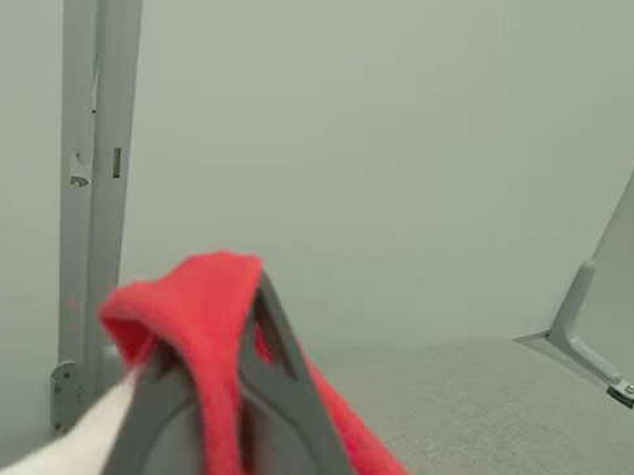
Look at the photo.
Depth estimate for pixel <283, 251>, please. Give it in mm. No need to be exact. approximately 851 mm
Guess how far pixel <165, 154> is from the lens. Give it in mm. No need to be exact. approximately 677 mm
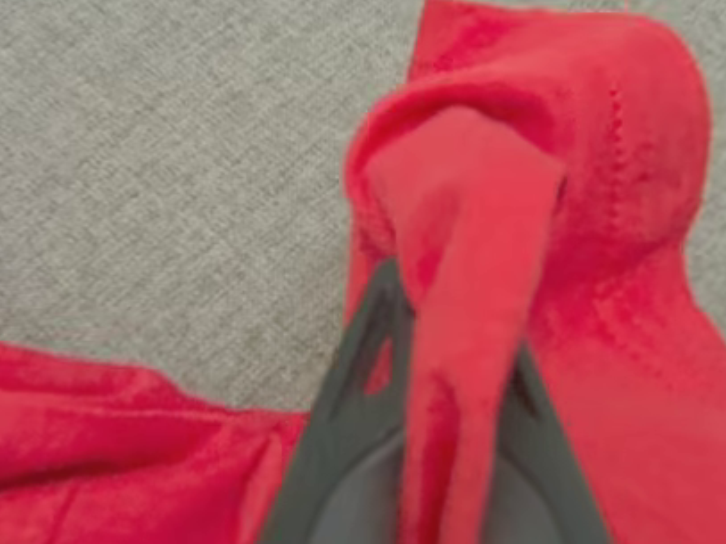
Depth estimate for pixel <109, 459>, please. Give it in mm. No need to be exact. approximately 114 mm
Guess how far pixel <86, 523> is from the lens. Give it in mm. No need to be exact. approximately 112 mm
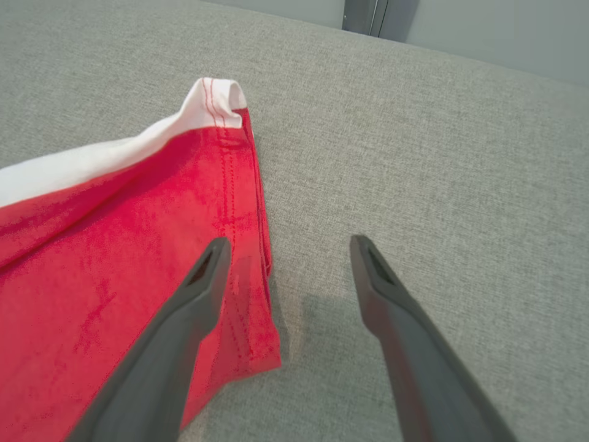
Depth estimate for pixel <502, 120>, please. Give it in mm. No need to be exact. approximately 194 mm
Guess how far pixel <470, 339> is from the lens. Give it in mm. No need to be exact. approximately 148 mm
